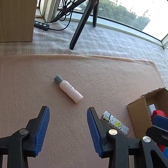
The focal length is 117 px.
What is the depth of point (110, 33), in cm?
45.0
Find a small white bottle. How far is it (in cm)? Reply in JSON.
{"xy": [68, 89], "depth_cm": 23.9}
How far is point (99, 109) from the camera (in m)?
0.255
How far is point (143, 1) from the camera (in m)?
0.393
